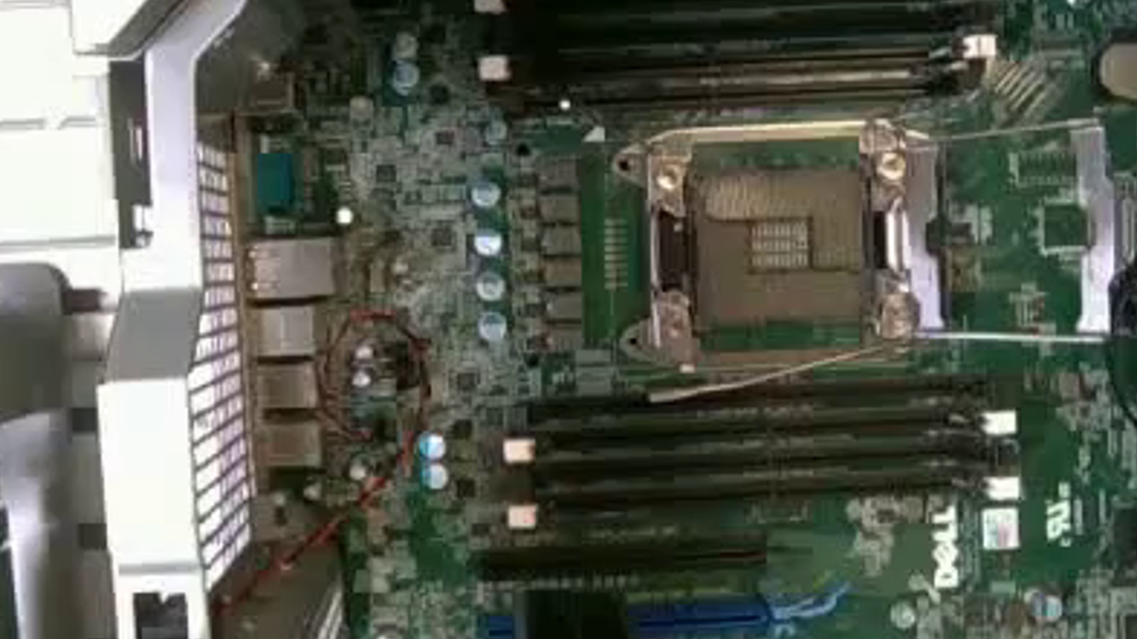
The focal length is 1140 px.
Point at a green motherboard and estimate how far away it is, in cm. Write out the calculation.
Pixel: (915, 521)
Edges: (321, 402), (1105, 387)
Span in the image = sqrt((1105 - 321)^2 + (402 - 387)^2) = 784 px
Physical span: about 25.1 cm
Depth = focal length * physical span / span in the image = 1140 * 25.1 / 784 = 36.5 cm
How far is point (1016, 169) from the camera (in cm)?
36.0
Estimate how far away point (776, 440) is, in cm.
36.1
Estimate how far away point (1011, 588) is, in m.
0.365
